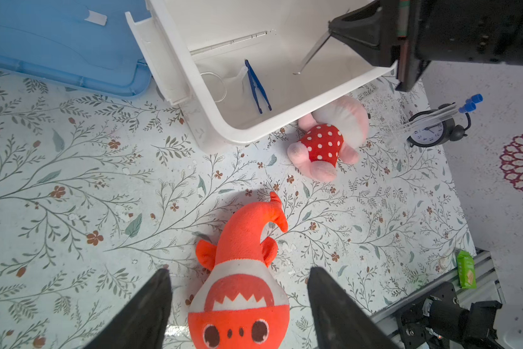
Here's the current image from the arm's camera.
Q1. If the orange plush fish at (238, 315) tows the blue lid at (28, 33) behind it, which way is the pair heading in the image, right or left?
A1. right

Q2. To slide the blue lid at (28, 33) away from the orange plush fish at (238, 315), which way should I push it, left or right, from the camera's view?
A2. left

